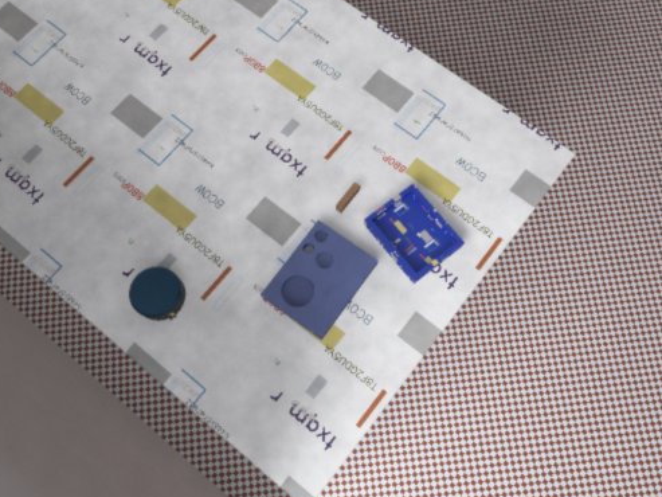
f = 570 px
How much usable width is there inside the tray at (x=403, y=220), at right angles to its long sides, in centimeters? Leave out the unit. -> 8.9
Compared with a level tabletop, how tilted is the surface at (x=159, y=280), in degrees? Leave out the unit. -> 0
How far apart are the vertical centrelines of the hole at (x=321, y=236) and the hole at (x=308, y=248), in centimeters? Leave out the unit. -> 3.0
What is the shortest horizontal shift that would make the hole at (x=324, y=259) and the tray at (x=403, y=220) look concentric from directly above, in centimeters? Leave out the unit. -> 15.7
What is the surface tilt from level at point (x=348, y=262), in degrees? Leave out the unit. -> 0
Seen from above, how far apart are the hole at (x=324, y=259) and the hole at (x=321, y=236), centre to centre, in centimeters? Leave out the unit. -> 4.2
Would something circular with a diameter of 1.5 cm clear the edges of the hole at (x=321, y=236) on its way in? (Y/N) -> Y
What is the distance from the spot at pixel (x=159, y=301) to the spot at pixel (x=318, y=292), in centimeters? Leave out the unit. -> 25.6
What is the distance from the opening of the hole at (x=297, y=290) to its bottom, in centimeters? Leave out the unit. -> 1.8
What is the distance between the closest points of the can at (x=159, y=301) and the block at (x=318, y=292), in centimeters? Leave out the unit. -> 12.6
